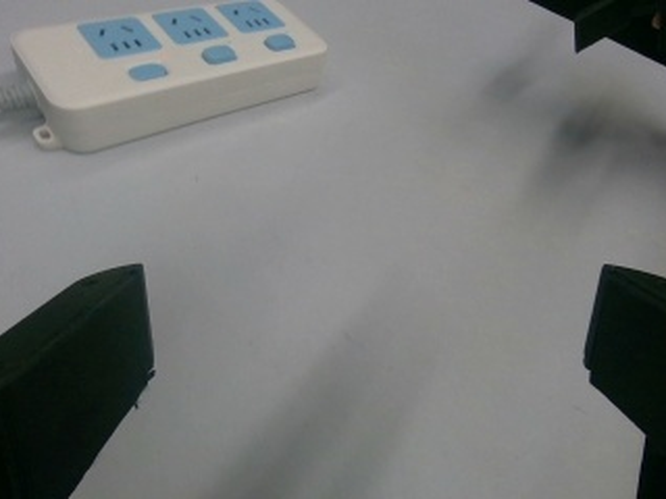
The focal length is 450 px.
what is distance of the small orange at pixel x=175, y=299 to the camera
I can't find the small orange in this picture.
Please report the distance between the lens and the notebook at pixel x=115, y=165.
The camera can't see the notebook from here.
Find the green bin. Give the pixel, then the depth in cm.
I can't spot any green bin.
